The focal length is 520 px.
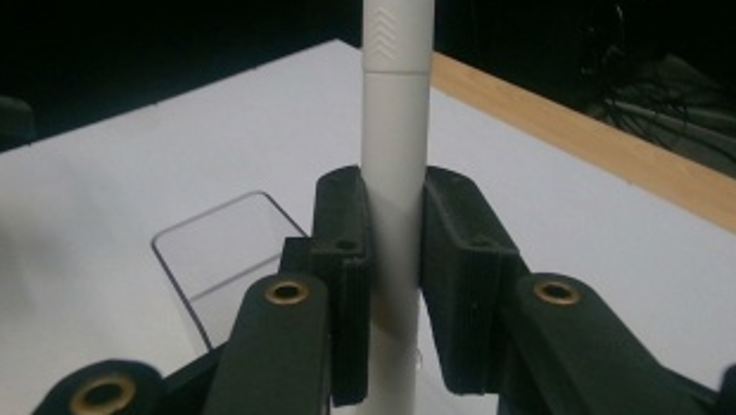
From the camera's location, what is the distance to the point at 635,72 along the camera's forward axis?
201.5 centimetres

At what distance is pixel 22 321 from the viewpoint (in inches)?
12.74

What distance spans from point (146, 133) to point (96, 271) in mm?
186

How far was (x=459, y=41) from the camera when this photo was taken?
5.174 ft

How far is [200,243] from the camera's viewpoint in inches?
9.79

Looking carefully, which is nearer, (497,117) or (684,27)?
(497,117)

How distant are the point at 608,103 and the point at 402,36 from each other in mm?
2009

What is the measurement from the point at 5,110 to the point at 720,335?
18.21 inches

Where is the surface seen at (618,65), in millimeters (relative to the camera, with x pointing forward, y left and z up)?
(1886, -902, 516)

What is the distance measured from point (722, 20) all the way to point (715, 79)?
191 millimetres

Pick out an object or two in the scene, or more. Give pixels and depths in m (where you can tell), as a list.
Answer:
- clear box [214,238]
- white pen [400,96]: 0.076 m

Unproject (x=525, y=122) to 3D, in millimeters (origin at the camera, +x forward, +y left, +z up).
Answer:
(533, -160, 88)

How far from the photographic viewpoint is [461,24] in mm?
1548

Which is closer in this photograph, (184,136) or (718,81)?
(184,136)

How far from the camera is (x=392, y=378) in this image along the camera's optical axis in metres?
0.091

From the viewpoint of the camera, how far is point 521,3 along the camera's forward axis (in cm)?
154.7

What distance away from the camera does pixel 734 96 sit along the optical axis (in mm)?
1807

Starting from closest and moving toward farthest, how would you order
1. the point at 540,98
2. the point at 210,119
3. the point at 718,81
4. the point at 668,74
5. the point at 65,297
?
the point at 65,297
the point at 210,119
the point at 540,98
the point at 718,81
the point at 668,74
